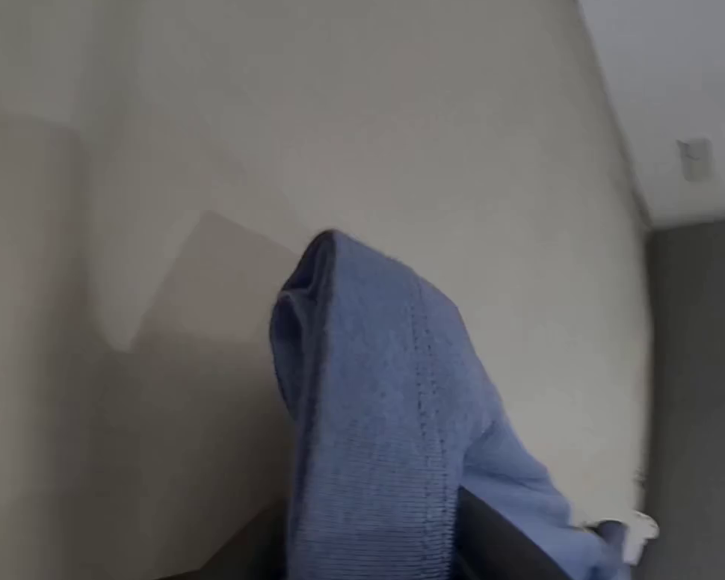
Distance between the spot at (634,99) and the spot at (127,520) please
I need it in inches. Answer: 58.4
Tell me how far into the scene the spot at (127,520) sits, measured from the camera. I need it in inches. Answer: 3.6
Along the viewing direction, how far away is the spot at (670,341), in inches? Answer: 40.8
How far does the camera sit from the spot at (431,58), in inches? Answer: 8.2
